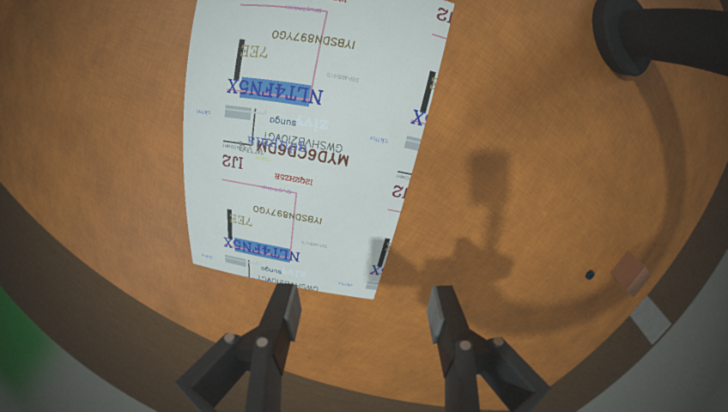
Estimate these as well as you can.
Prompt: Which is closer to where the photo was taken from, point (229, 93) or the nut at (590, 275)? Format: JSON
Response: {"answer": "point (229, 93)"}

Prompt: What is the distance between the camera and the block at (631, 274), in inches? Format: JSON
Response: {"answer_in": 10.7}

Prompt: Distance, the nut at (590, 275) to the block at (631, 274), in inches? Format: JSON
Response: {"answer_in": 3.0}

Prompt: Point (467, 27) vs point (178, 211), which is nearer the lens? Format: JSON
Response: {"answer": "point (467, 27)"}

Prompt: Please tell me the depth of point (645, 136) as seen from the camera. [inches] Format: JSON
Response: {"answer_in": 8.6}

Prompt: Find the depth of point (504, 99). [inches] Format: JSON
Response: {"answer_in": 8.4}

